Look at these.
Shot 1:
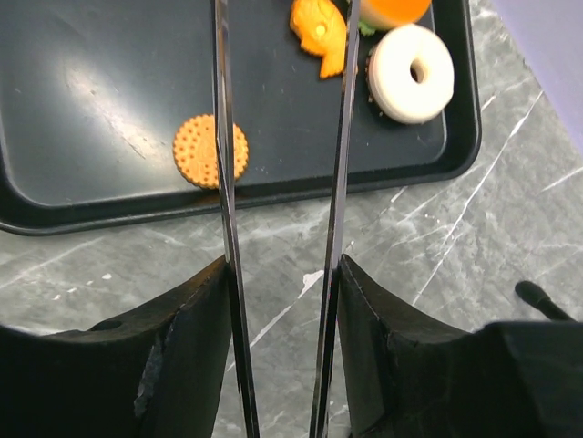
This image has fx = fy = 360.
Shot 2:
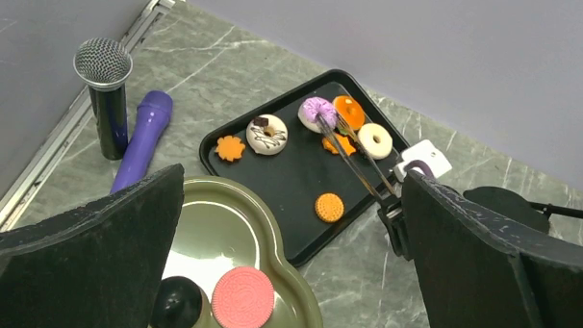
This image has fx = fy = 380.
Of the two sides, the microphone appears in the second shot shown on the left.
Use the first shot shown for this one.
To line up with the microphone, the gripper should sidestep right.
